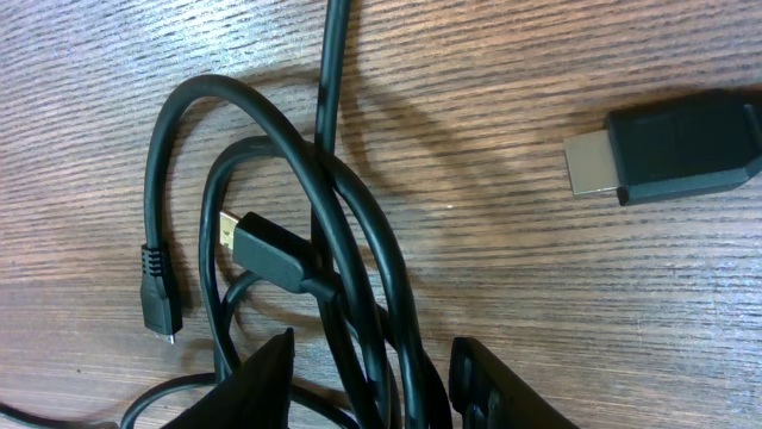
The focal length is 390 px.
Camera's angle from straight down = 29 degrees
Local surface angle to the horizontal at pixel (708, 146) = 23 degrees
